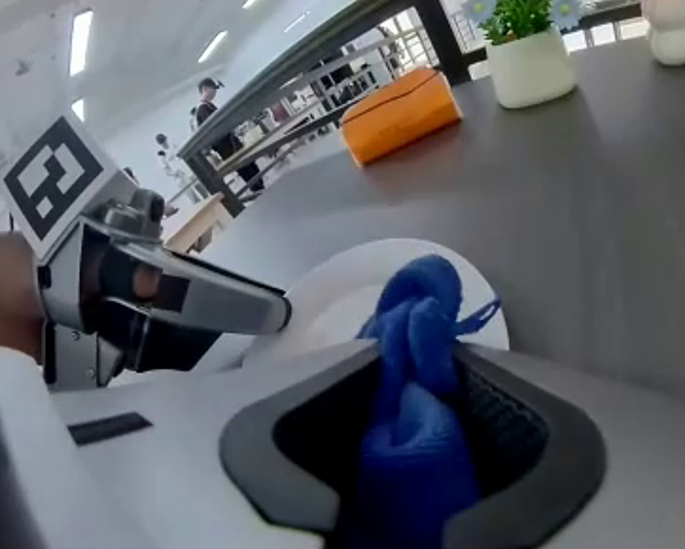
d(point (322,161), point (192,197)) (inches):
186.8
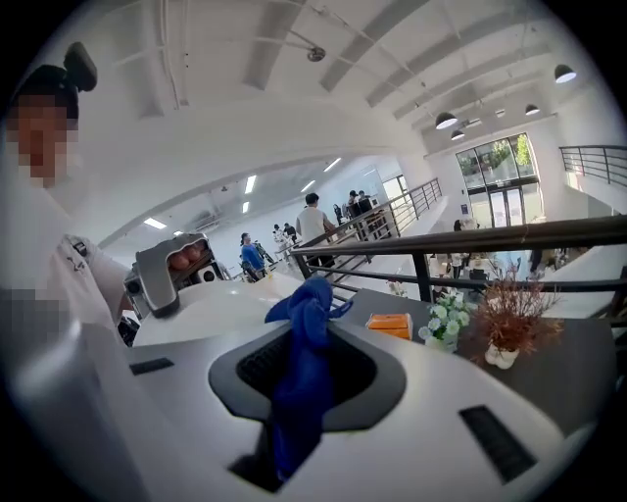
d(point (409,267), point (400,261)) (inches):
14.2
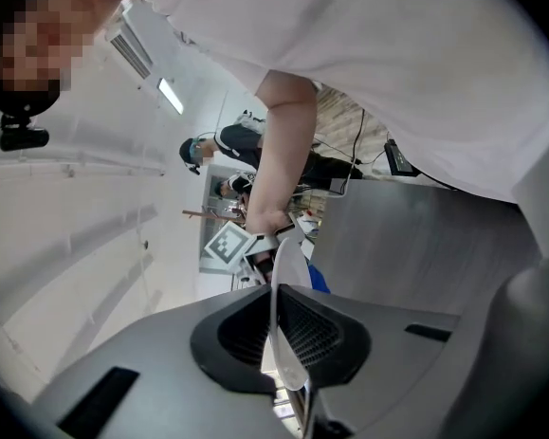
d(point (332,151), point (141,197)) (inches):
168.1
